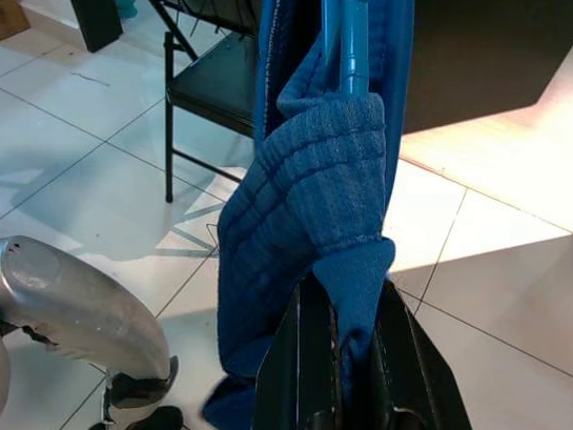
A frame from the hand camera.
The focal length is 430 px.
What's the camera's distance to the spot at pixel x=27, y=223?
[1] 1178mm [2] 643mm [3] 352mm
[1]

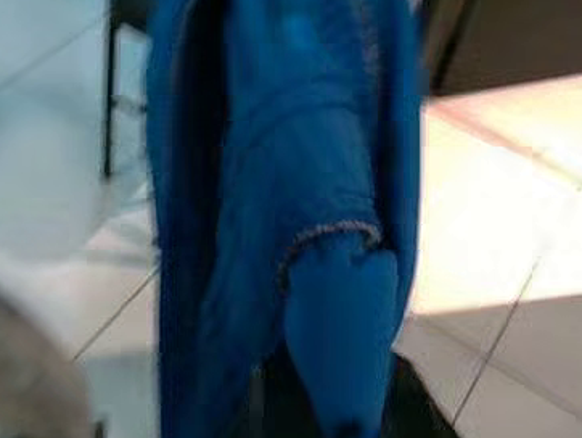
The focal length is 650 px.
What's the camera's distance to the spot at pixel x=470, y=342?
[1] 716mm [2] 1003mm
[2]

